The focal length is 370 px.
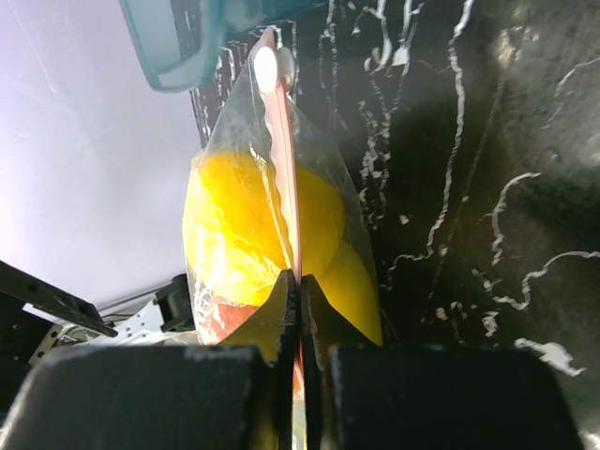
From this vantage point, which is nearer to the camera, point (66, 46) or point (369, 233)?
point (369, 233)

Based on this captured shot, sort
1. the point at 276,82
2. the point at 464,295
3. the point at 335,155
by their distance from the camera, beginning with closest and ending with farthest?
the point at 276,82
the point at 464,295
the point at 335,155

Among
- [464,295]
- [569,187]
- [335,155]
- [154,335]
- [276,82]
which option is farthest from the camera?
[154,335]

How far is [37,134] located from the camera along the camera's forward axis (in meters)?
0.629

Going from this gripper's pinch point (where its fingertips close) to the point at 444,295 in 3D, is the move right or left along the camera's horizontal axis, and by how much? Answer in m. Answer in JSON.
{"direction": "right", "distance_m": 0.067}

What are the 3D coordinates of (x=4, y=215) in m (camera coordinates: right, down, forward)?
(-0.565, -0.026, 0.685)

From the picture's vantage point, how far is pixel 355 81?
18.2 cm

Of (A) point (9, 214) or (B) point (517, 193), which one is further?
(A) point (9, 214)

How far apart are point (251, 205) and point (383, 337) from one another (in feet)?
0.457

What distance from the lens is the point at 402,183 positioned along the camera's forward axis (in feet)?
0.567

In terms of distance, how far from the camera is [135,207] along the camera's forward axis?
0.800 metres

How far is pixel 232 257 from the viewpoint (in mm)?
159

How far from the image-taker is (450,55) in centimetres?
12.6

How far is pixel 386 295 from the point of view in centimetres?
22.2

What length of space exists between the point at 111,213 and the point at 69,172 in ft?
0.398

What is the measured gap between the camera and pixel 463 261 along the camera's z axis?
15.2 centimetres

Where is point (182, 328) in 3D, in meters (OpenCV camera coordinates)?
(-0.188, 0.154, 0.566)

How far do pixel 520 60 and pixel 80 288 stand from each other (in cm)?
97.6

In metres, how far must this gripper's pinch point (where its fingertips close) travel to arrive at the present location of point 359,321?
0.041

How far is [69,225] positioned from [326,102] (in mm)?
738

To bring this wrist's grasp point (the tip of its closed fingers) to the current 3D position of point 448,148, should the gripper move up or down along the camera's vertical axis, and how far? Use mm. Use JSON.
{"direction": "up", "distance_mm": 50}

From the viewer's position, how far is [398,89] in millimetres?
155

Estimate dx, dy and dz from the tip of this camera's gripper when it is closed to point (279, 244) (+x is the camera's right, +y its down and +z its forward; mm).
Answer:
(-8, -13, 4)

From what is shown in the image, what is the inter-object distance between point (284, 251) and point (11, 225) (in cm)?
78.4

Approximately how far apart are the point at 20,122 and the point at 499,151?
0.743 meters

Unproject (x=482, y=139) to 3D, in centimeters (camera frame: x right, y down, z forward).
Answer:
(6.1, -3.1, 12.5)

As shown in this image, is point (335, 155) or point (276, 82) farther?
point (335, 155)
